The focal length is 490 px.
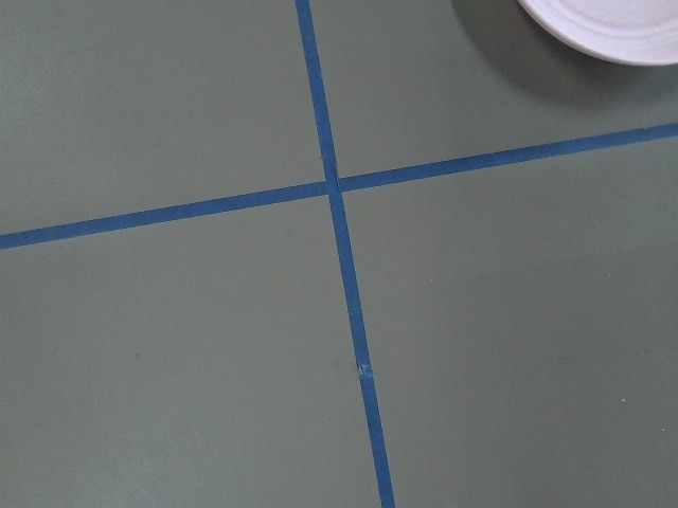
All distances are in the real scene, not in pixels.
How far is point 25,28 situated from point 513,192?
37.0 centimetres

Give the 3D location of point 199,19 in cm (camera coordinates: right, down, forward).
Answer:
(-10.0, -17.0, 35.2)

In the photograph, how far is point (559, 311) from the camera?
36.3 cm

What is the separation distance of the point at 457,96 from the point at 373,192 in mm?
92

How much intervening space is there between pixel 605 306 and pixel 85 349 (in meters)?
0.381

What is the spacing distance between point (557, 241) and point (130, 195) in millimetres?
312

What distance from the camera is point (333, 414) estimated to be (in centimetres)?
36.0

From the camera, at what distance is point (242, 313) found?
1.170 ft

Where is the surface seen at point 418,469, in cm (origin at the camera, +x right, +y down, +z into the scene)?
(5.8, 15.6, 36.2)

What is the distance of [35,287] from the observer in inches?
13.88

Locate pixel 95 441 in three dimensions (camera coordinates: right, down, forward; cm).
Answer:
(-17.6, 13.4, 35.5)

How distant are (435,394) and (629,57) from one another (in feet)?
0.874

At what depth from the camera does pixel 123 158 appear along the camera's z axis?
0.353 meters

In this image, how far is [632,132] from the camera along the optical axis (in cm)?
36.2

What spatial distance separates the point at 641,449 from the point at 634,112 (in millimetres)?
250

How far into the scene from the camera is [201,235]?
355mm

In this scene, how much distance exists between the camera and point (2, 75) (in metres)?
0.349

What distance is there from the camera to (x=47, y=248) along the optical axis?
352 millimetres
